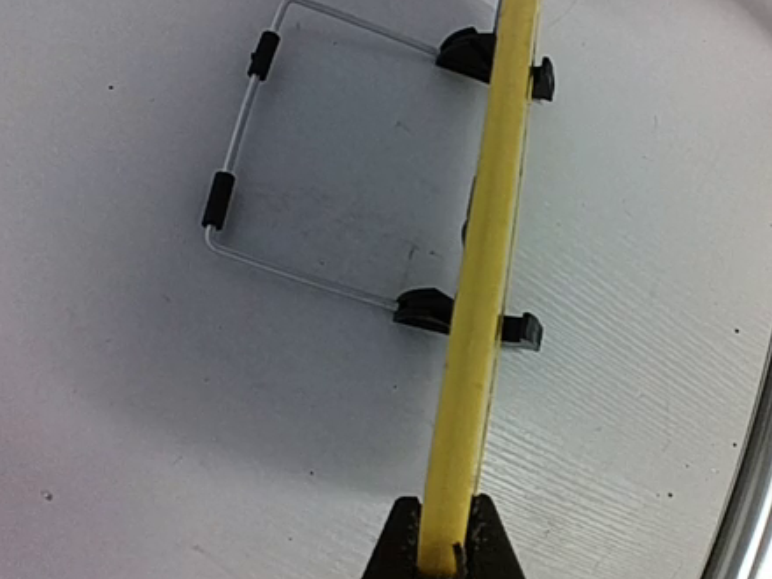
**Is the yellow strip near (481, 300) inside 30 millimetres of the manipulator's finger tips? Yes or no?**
No

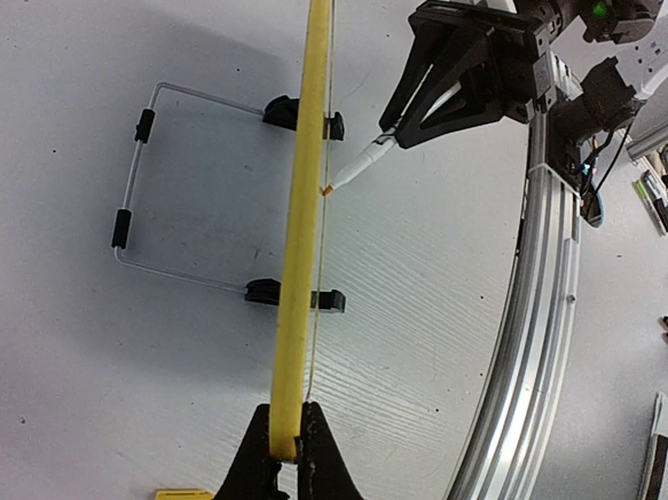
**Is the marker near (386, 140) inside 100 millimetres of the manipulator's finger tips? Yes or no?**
No

